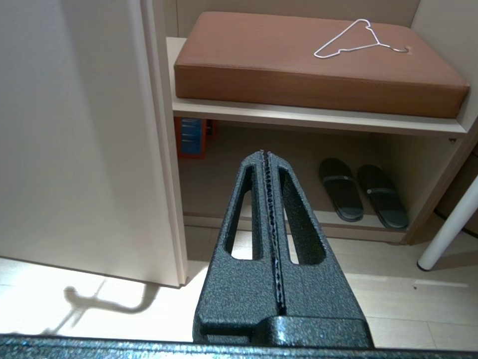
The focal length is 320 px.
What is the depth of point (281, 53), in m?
0.803
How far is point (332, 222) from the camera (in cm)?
99.7
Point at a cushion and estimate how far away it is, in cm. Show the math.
Pixel: (248, 61)
Edges: (180, 52), (458, 74)
Apparent span = sqrt((458 - 180)**2 + (74 - 52)**2) = 279 px
Real span ~ 66.7 cm
Depth = focal length * real span / apparent span = 320 * 66.7 / 279 = 76.5 cm
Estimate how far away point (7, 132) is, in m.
0.609
